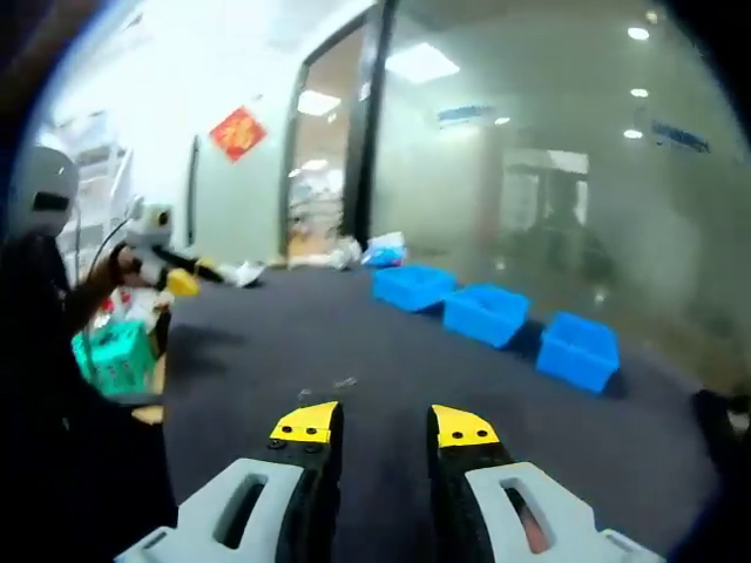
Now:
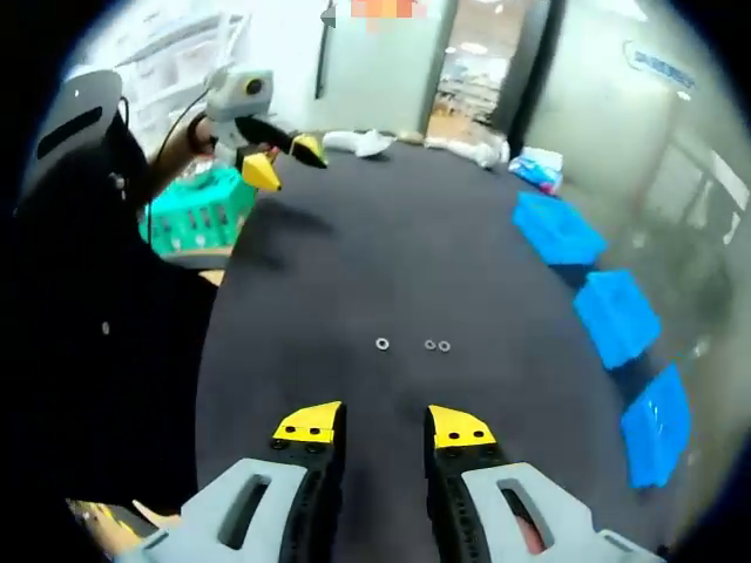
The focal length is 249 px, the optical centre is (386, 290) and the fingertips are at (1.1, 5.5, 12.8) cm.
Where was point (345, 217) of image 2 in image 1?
[250, 328]
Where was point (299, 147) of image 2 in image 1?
[202, 269]
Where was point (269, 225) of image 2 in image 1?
[189, 344]
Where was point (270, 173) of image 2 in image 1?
[191, 282]
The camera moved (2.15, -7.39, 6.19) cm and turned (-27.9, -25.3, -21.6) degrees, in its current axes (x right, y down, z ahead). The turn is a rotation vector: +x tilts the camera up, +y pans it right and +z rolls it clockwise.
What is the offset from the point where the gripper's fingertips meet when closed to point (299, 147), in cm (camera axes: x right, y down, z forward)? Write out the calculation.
In image 1: (202, 269)
Lens distortion: too large to triangulate
Depth ≈ 23.4 cm
Right of the camera ≈ -9.7 cm
Down from the camera ≈ -16.1 cm
From the fingertips = (right, down, depth) - fingertips = (-9.7, -16.1, 23.4) - (1.1, 5.5, 12.8) = (-10.8, -21.6, 10.6) cm
Between the fingers? no
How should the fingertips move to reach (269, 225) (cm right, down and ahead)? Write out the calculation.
In image 1: (189, 344)
Lens distortion: too large to triangulate
Depth ≈ 26.6 cm
Right of the camera ≈ -14.0 cm
Down from the camera ≈ -7.7 cm
From the fingertips = (right, down, depth) - fingertips = (-14.0, -7.7, 26.6) - (1.1, 5.5, 12.8) = (-15.1, -13.2, 13.8) cm
Between the fingers? no
